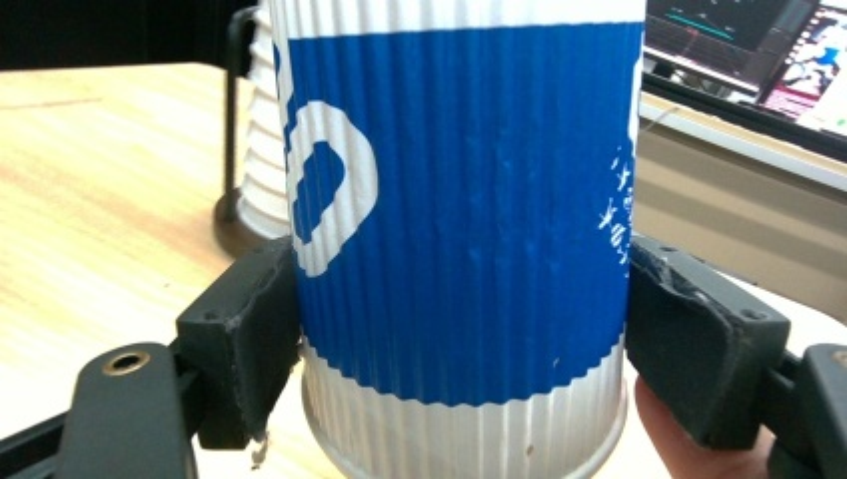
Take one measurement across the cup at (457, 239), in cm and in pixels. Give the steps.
Actual size ≈ 5.5 cm
Endpoints: (294, 239), (628, 239)
Size in the image = 628 − 294 = 334 px
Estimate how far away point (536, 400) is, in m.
0.07
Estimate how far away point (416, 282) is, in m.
0.06
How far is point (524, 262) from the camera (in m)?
0.06
